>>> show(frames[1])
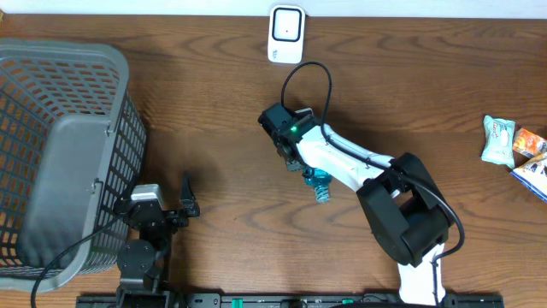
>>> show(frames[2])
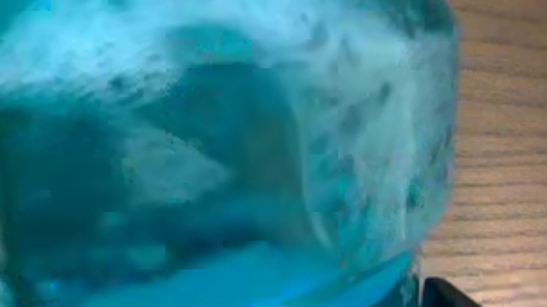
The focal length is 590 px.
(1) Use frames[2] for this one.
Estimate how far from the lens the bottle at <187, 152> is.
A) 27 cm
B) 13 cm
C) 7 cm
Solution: C
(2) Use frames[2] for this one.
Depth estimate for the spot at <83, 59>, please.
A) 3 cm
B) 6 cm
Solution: B
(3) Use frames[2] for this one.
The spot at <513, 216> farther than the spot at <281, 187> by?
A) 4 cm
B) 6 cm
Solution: B
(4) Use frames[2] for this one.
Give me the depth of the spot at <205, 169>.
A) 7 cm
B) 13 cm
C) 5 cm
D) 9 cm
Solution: A
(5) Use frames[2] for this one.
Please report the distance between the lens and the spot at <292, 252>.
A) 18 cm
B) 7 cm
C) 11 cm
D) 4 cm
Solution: B
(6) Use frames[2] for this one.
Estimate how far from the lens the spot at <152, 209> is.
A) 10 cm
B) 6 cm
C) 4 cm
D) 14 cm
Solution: B
